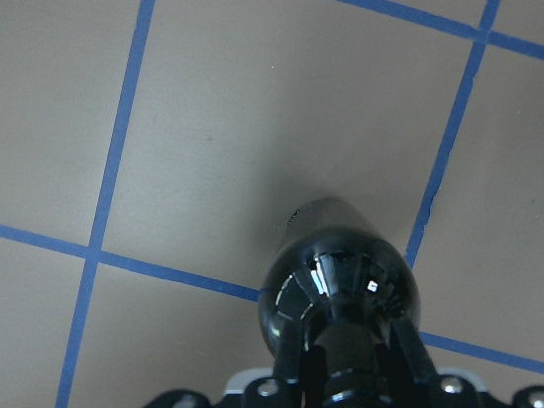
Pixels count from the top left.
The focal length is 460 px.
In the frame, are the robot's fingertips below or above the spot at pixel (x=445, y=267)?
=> below
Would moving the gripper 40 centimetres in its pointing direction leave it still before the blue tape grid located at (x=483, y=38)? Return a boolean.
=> false
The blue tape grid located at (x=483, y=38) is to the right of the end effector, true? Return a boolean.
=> true
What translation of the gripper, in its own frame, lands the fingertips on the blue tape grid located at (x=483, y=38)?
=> 11.5 centimetres to the right, then 14.6 centimetres up, then 19.4 centimetres forward
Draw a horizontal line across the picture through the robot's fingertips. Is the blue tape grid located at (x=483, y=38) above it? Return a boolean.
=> true
